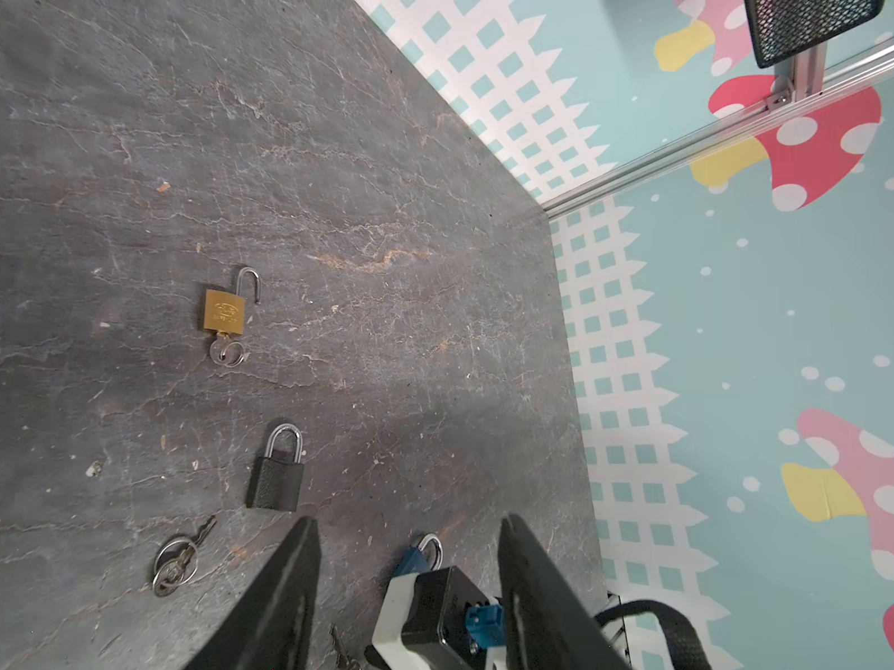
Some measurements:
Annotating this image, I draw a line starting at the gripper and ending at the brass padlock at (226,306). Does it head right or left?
left
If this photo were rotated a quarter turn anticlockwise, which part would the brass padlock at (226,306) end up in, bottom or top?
bottom
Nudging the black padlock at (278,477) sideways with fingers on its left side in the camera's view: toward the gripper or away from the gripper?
toward the gripper
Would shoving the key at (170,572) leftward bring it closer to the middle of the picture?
no
